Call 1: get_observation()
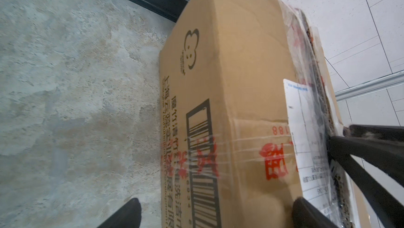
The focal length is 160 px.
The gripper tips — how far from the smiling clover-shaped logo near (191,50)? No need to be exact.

about 0.10 m

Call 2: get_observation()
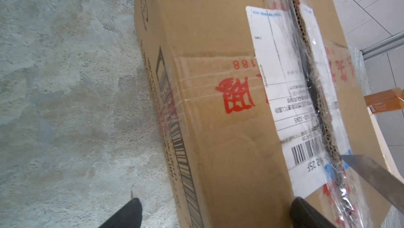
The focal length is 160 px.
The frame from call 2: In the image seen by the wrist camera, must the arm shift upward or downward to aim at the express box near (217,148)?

up

